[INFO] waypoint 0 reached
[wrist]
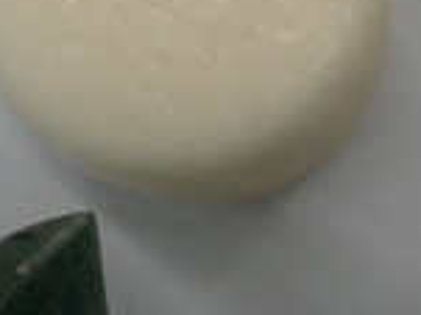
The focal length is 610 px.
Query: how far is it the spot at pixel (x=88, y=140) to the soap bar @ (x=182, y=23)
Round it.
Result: approximately 2 centimeters
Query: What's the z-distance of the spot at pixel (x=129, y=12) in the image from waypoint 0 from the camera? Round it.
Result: approximately 9 centimeters
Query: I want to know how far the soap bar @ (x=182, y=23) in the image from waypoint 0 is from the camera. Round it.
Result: approximately 9 centimeters
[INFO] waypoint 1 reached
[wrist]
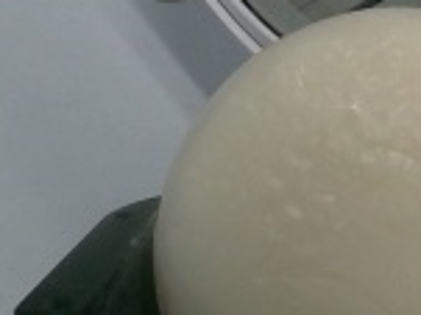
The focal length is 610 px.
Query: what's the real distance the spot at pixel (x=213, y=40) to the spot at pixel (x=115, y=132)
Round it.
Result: approximately 4 centimeters
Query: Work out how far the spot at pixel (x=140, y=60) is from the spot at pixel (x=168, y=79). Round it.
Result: approximately 1 centimeter
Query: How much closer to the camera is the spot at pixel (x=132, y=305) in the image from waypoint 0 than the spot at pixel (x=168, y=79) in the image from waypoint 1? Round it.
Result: 7 centimeters
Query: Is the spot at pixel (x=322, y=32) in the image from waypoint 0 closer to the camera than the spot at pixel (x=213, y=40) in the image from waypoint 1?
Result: yep
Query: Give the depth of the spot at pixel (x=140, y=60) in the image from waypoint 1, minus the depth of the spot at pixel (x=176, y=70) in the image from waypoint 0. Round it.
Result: 10 centimeters
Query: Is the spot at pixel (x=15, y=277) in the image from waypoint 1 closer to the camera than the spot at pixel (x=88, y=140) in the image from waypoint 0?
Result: nope
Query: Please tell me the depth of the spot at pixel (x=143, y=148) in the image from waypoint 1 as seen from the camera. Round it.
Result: approximately 18 centimeters
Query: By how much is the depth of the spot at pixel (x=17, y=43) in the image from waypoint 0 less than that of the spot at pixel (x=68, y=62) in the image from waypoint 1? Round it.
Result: 10 centimeters
